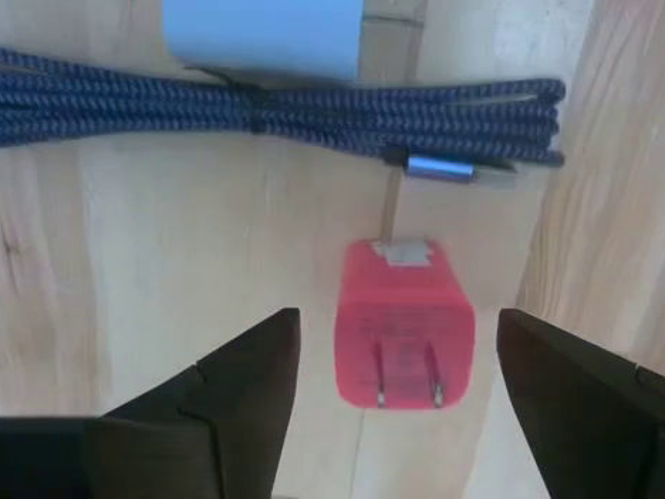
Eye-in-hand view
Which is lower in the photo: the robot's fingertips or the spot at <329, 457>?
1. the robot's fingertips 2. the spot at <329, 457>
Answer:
2. the spot at <329, 457>
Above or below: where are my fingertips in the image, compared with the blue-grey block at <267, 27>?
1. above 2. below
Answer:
2. below
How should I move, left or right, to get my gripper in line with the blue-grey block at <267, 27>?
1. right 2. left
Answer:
2. left
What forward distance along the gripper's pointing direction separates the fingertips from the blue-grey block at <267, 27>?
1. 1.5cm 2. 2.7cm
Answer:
1. 1.5cm
